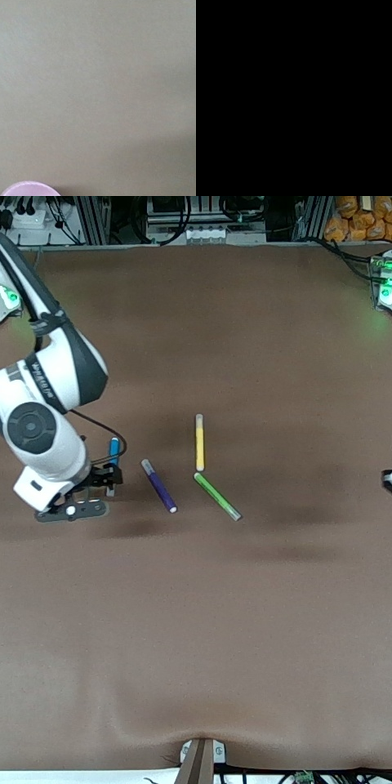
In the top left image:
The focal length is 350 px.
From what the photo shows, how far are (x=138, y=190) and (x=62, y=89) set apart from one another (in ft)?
0.435

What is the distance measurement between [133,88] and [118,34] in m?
0.056

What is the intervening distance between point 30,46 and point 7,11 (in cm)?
4.3

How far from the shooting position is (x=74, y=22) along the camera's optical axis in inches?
13.84

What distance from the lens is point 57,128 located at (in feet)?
1.194

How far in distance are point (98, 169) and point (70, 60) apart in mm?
118

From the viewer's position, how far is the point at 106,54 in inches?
13.90

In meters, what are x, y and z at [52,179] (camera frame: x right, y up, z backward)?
(-0.050, -0.088, -0.370)

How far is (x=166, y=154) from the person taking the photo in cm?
36.0

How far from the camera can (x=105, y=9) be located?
34.9 centimetres

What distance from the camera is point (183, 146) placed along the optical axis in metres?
0.358

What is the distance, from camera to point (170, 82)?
1.157 ft

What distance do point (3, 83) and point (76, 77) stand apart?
0.257 ft

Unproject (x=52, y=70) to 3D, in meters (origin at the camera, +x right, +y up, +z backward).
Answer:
(-0.047, 0.028, -0.358)

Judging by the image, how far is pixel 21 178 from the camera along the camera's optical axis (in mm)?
372

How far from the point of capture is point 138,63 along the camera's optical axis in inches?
13.87

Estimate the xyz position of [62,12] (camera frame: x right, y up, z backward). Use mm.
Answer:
(-36, 86, -351)

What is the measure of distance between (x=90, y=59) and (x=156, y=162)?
0.126 metres
